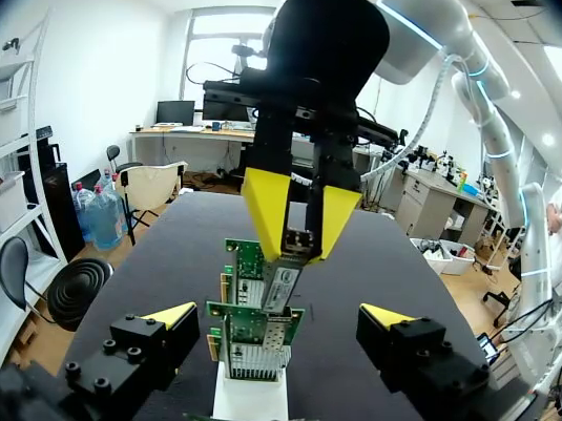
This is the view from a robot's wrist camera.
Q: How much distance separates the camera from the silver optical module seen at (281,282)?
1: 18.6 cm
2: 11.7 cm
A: 2: 11.7 cm
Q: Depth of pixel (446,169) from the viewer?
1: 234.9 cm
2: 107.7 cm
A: 1: 234.9 cm
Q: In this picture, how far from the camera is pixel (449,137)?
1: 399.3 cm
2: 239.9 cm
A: 2: 239.9 cm
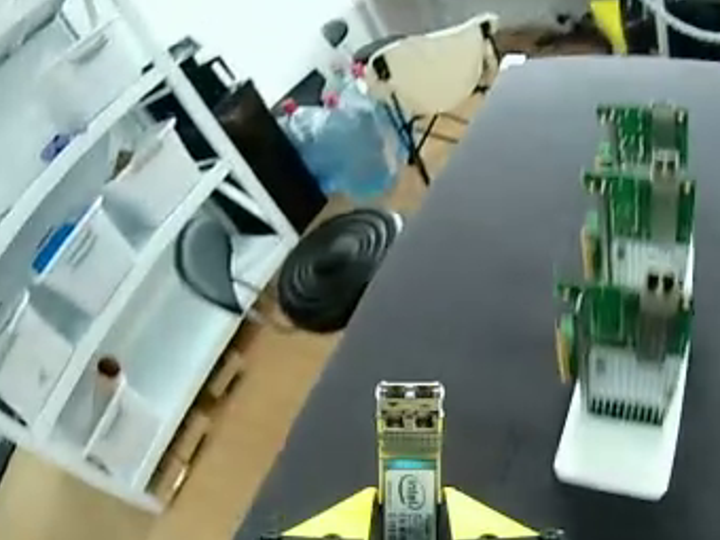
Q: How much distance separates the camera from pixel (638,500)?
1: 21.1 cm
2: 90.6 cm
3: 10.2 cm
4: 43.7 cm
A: 1: 21.1 cm
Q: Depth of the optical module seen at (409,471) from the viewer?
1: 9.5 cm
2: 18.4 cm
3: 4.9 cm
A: 1: 9.5 cm
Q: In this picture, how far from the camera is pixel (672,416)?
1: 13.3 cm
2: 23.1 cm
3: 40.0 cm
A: 2: 23.1 cm
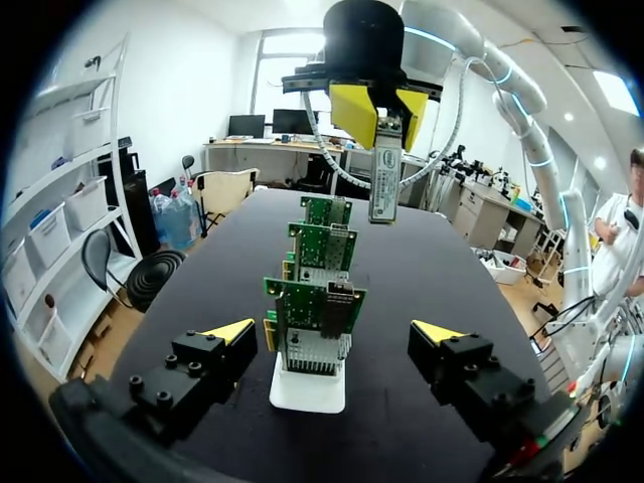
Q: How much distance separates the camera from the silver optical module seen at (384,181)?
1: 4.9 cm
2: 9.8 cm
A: 2: 9.8 cm
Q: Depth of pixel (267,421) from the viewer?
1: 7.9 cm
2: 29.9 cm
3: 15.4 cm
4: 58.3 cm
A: 3: 15.4 cm
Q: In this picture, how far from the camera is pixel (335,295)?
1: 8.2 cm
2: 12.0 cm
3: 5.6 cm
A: 2: 12.0 cm
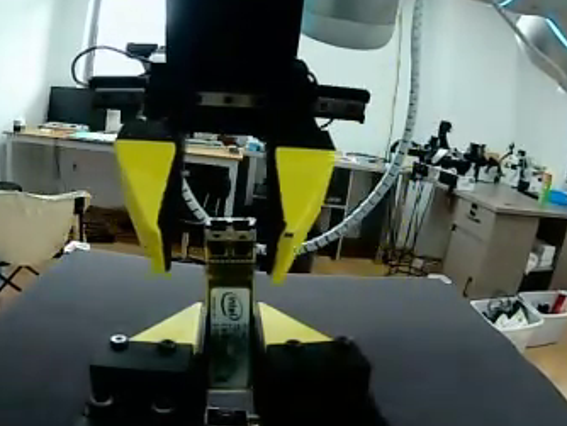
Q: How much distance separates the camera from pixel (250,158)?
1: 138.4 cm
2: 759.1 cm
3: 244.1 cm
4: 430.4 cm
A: 3: 244.1 cm
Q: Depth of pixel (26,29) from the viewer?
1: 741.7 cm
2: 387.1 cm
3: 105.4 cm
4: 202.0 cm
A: 4: 202.0 cm
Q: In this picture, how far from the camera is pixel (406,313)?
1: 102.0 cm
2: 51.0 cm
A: 2: 51.0 cm
